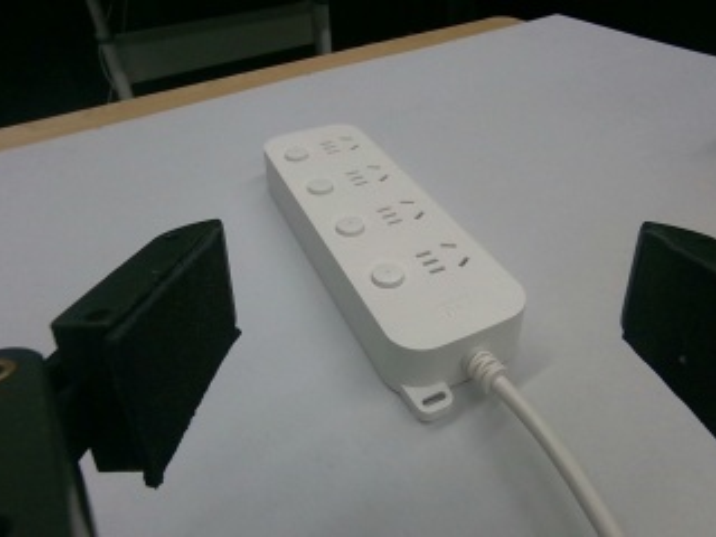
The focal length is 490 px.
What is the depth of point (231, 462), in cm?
18.8
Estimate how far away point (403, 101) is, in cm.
45.7
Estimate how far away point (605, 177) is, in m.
0.352
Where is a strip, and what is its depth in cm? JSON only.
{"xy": [390, 245], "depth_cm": 24.1}
